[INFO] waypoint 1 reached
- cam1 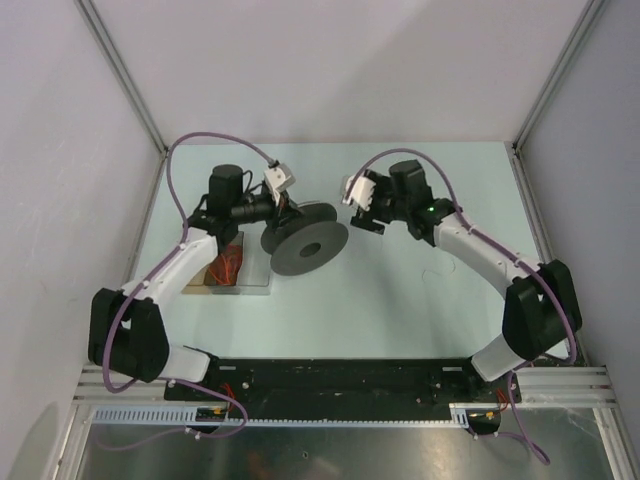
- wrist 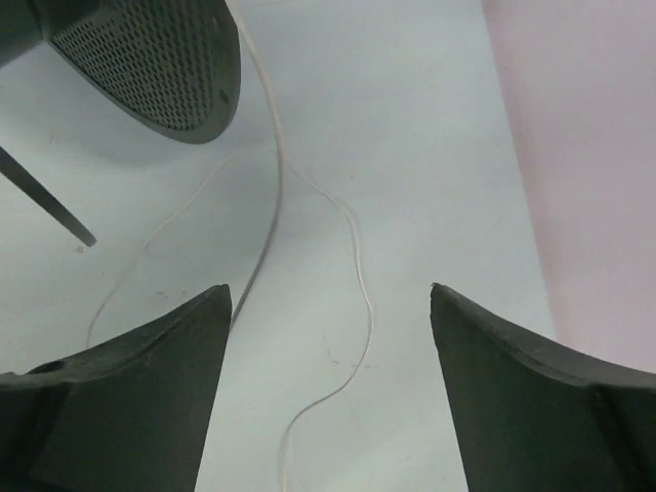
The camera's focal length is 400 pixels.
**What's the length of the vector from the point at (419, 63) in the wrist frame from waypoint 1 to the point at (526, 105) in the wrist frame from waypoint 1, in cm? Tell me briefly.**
14.8 centimetres or so.

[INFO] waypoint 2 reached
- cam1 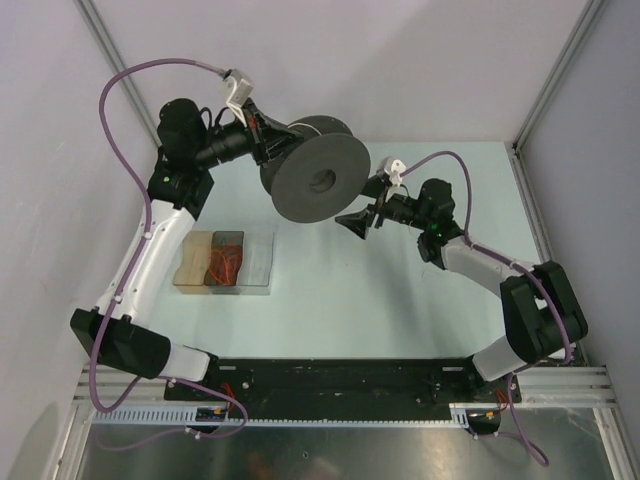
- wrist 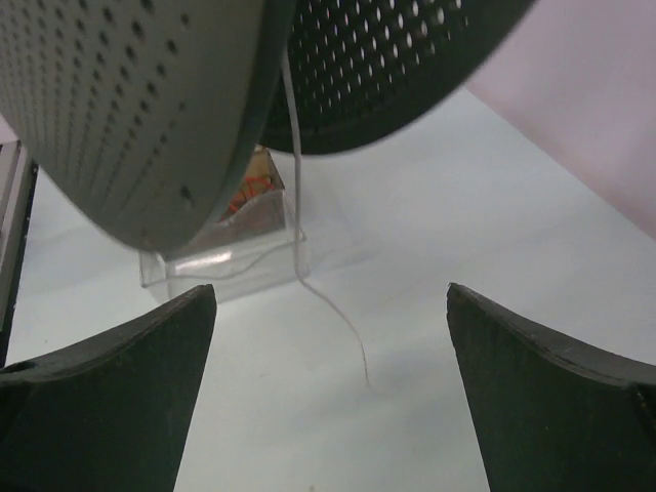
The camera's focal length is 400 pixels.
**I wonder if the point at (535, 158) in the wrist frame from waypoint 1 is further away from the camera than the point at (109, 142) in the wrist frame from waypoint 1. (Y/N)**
Y.

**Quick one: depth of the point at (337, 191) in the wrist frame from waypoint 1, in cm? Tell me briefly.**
Around 35.2 centimetres.

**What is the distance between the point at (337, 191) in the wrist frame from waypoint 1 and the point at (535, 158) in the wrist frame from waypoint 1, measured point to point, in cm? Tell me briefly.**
Looks like 26.6 centimetres.

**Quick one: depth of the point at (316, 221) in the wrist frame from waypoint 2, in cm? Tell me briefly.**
Roughly 50.4 centimetres.

